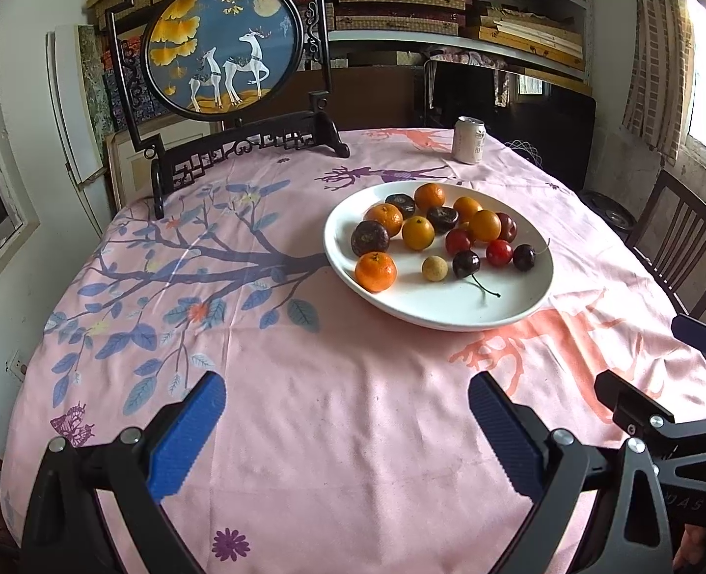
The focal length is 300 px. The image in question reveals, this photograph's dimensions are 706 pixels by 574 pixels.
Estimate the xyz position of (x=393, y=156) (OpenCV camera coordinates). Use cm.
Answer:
(8.2, -25.8, 55.6)

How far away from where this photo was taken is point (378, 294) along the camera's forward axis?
28.0cm

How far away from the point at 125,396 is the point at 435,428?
0.266 meters

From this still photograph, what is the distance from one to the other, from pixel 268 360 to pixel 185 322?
0.105m

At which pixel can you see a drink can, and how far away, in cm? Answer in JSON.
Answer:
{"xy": [470, 139], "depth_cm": 50.4}

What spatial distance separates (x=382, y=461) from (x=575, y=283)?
296mm

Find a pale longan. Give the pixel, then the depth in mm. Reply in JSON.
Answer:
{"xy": [434, 269], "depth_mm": 282}

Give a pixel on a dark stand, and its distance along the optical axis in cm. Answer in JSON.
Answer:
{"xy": [228, 44], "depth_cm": 37.0}

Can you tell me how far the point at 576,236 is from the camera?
354 millimetres

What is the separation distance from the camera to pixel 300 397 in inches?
8.53

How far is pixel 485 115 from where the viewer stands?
217.6 cm

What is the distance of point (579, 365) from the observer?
0.218 m

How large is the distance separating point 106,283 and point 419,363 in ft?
1.348

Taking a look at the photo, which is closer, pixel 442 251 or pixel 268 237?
pixel 442 251

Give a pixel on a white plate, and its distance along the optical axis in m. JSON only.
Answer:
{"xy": [444, 310], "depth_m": 0.267}

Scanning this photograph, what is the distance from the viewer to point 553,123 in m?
1.369

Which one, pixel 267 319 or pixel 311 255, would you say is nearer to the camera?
pixel 267 319

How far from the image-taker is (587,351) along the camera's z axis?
0.226 metres

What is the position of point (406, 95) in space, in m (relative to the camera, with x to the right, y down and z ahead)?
(0.228, -0.798, 1.060)

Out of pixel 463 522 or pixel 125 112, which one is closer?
pixel 463 522

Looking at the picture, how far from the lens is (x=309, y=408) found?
0.210m
